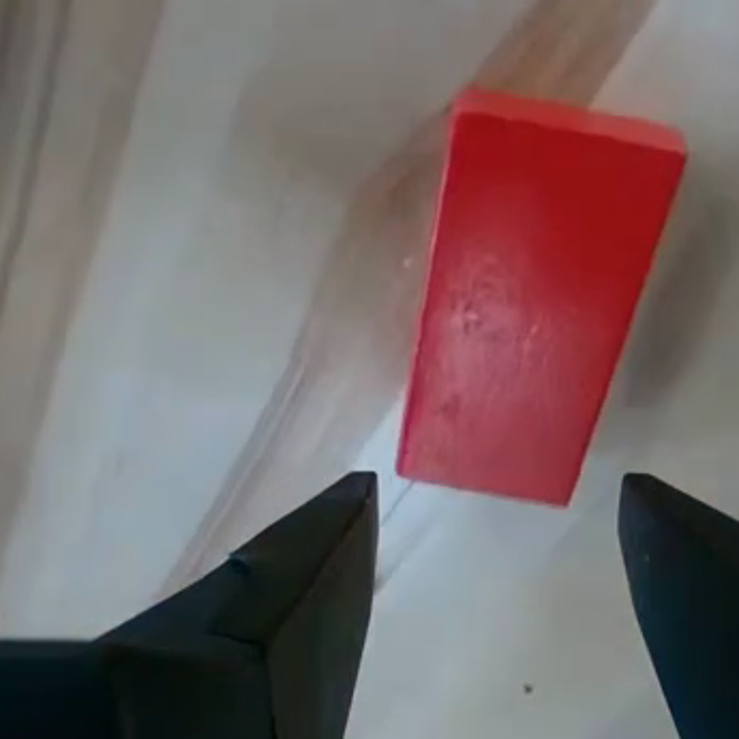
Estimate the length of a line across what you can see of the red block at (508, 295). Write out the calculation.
Real span ~ 2.9 cm
Opposite edges: (426, 281), (633, 318)
Span in pixels = sqrt((633 - 426)**2 + (318 - 281)**2) = 210 px
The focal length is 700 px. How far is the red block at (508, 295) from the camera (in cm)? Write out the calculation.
Depth = focal length * real span / span in pixels = 700 * 2.9 / 210 = 9.7 cm
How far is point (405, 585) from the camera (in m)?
0.151
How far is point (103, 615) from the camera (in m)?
0.169
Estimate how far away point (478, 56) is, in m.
0.093
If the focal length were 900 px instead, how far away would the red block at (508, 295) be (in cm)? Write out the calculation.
Depth = focal length * real span / span in pixels = 900 * 2.9 / 210 = 12.4 cm
